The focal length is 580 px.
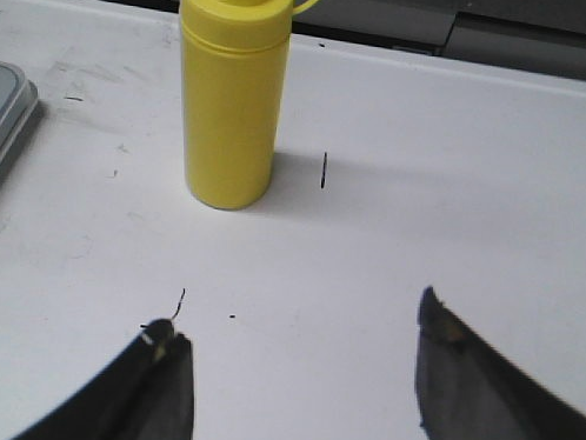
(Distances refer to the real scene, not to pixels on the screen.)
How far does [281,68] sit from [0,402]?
24.2 cm

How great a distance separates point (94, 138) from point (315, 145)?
0.566ft

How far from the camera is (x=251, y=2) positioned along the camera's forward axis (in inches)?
11.41

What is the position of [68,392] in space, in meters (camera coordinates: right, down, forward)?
(-0.126, 0.097, 0.332)

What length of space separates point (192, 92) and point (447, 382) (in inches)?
10.75

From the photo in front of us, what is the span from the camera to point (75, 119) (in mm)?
451

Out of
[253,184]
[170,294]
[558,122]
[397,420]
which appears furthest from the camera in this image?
[558,122]

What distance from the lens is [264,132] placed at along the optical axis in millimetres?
363

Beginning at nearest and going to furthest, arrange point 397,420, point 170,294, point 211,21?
point 211,21, point 397,420, point 170,294

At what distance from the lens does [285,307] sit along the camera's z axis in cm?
38.0

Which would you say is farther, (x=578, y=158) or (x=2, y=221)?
(x=578, y=158)

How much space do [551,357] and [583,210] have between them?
14.1 centimetres

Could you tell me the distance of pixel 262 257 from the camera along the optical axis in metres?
0.400

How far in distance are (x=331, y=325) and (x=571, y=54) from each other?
36.6 centimetres

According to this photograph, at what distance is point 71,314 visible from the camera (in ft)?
1.174

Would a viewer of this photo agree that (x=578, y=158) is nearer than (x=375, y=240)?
No

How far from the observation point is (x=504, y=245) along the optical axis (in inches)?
17.11

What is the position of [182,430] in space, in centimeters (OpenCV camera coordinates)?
(-2.0, 3.8, 10.8)

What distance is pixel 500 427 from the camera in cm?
7.5

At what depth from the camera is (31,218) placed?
393 mm

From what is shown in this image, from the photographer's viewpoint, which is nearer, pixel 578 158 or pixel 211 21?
pixel 211 21

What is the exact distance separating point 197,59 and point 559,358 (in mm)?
295

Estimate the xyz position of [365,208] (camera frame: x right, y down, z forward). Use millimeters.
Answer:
(55, -9, 438)
